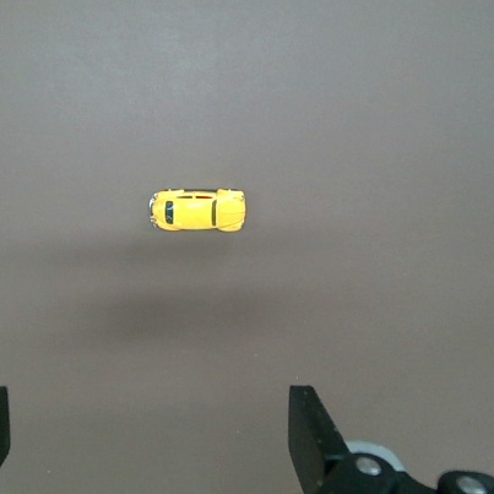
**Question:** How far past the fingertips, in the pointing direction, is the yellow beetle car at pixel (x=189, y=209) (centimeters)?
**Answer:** roughly 36.8 centimeters

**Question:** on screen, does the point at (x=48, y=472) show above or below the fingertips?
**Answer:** below

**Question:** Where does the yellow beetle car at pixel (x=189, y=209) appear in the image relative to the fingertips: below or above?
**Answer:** above

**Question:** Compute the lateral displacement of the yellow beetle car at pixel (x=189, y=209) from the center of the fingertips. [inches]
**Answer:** right 0.8 inches

